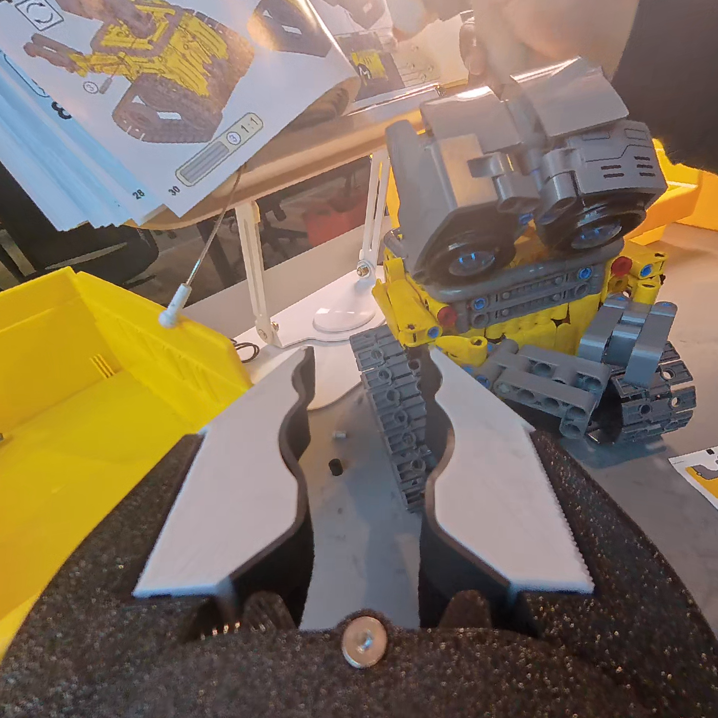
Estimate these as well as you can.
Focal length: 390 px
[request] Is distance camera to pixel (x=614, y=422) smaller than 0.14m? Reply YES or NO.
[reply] NO
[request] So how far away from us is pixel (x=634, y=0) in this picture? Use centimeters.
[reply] The camera is 21.9cm from pixel (x=634, y=0).
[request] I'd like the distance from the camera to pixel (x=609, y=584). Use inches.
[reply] Maybe 2.3in.
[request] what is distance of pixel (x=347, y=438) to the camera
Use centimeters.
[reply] Looks like 26.5cm.
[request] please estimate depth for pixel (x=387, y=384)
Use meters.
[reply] Estimated at 0.200m.
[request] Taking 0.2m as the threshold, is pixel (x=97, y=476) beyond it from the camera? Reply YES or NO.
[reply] YES
